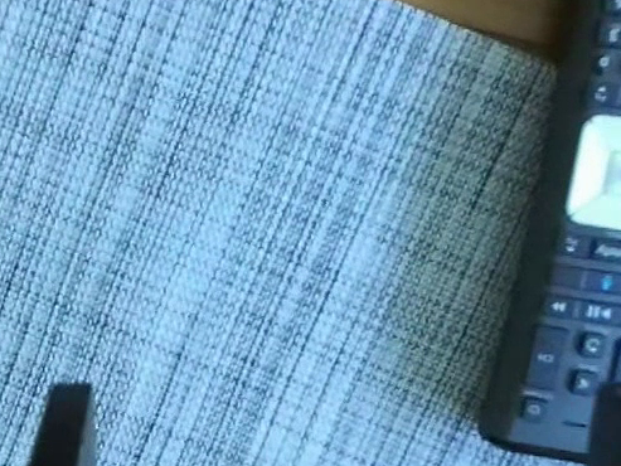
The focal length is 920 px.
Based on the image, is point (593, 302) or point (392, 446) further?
point (392, 446)

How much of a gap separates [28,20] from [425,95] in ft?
0.46

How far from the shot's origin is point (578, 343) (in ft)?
1.01

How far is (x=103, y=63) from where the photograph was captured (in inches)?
12.82

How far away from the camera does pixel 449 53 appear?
1.069 feet

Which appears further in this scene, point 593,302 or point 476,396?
point 476,396

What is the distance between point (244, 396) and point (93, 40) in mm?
139

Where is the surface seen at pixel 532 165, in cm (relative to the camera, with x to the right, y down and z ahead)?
(7.4, -2.2, 33.2)

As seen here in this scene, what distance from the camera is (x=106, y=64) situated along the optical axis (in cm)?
32.6

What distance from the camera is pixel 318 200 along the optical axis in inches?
13.03

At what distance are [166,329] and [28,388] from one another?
0.191ft

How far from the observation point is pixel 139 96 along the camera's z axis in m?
0.33

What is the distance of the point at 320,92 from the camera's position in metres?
0.33

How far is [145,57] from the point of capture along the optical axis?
32.6 centimetres

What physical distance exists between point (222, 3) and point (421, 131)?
8.2 cm

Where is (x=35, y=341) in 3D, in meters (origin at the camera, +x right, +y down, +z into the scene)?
(-0.102, 0.041, 0.333)

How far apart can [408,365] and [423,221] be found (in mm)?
52

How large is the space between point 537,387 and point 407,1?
135 mm

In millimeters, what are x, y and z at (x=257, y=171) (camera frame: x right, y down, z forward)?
(-19, -21, 330)

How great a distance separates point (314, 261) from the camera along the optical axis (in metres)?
0.33
